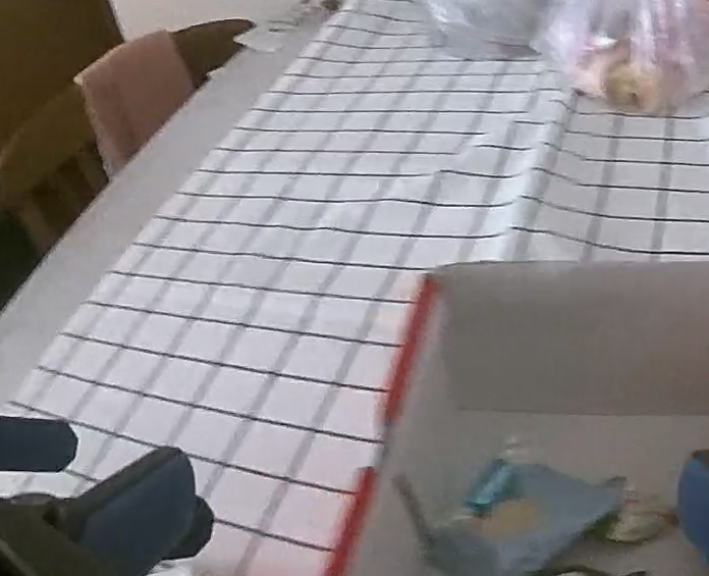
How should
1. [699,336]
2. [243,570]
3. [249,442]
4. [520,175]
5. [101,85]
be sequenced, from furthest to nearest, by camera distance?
1. [101,85]
2. [520,175]
3. [249,442]
4. [243,570]
5. [699,336]

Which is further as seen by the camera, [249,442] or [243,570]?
[249,442]

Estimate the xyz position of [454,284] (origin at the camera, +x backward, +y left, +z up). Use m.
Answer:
(-0.376, -0.050, 0.002)

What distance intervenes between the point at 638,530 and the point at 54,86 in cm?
261.5

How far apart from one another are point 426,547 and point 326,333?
7.57 inches

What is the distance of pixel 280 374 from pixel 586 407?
0.660ft

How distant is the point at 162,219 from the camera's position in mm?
689

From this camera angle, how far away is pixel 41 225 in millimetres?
936

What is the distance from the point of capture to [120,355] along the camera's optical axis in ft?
1.828

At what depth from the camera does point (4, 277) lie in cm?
89.6

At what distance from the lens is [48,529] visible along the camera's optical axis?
0.264 feet

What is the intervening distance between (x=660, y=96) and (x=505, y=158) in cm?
15.2

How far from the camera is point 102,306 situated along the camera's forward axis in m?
0.610

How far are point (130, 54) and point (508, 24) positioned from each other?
524 millimetres

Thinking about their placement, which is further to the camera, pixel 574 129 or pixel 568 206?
pixel 574 129

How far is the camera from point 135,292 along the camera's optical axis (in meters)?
0.613

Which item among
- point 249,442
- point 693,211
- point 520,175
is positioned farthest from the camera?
point 520,175

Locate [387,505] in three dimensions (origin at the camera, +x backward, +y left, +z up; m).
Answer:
(-0.313, -0.013, -0.092)

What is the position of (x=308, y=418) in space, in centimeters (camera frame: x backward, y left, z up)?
(-46.7, 2.9, -8.1)

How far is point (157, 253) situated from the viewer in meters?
0.648

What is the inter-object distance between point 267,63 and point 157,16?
0.575 meters

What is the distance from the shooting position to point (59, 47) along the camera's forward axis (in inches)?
97.95
